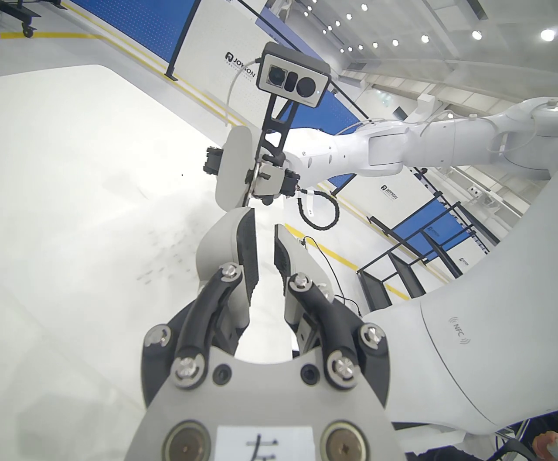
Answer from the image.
farther item, the spot at (408, 185) vs the spot at (353, 260): The spot at (408, 185)
the spot at (214, 3) distance from lens: 7 ft
depth reading for the spot at (165, 46): 8 ft
the spot at (64, 124) camera range: 1 ft
distance the spot at (165, 46) to the spot at (64, 124): 10 ft
